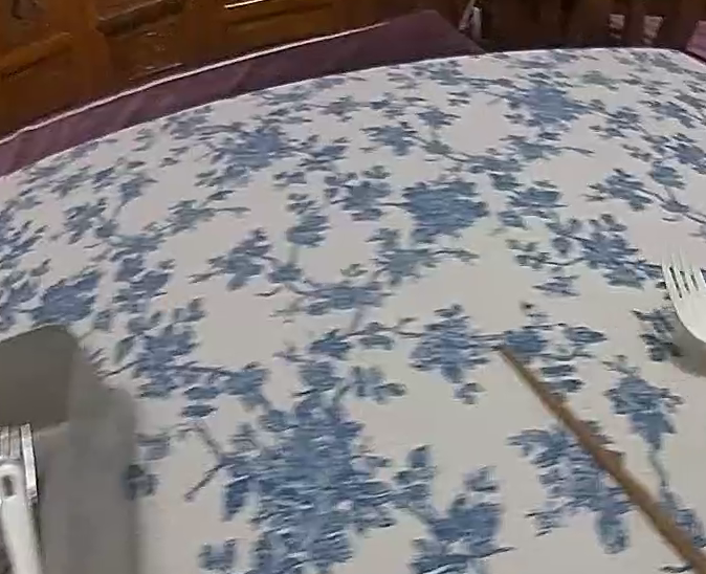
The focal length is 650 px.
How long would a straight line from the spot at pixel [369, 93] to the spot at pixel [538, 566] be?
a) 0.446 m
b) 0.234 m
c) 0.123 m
a
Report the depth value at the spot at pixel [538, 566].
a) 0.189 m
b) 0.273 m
a
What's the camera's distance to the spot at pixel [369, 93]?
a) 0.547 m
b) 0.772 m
a
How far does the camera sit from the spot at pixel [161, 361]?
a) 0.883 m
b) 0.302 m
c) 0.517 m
b
